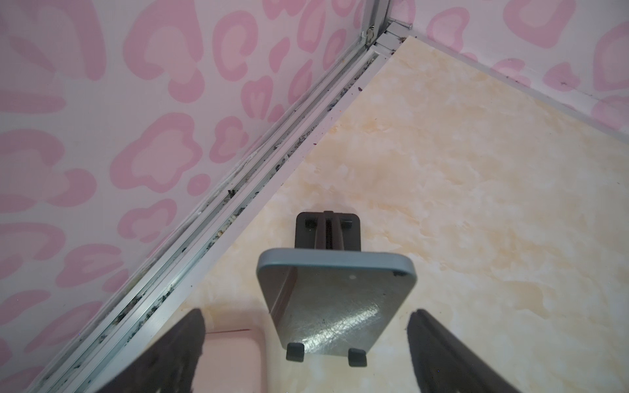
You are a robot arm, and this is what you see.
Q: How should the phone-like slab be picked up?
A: Grip its side edges gently
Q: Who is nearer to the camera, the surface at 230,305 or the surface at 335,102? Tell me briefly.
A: The surface at 230,305 is closer.
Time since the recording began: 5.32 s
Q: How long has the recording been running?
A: 5.32 s
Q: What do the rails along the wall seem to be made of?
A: Silvery metal, likely aluminium
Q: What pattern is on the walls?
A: Pink leopard-like spots
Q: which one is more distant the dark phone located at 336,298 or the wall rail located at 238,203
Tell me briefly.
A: I'd go with the wall rail.
